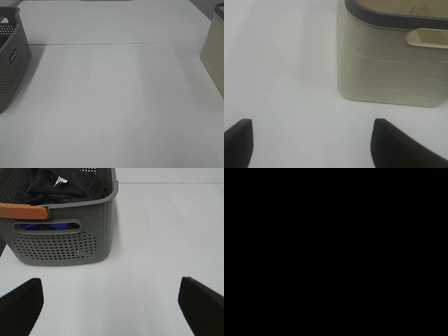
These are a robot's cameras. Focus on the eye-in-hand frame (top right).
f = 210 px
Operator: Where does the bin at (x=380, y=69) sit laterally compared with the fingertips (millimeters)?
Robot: 111 millimeters right
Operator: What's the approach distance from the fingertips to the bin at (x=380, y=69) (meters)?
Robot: 0.212 meters
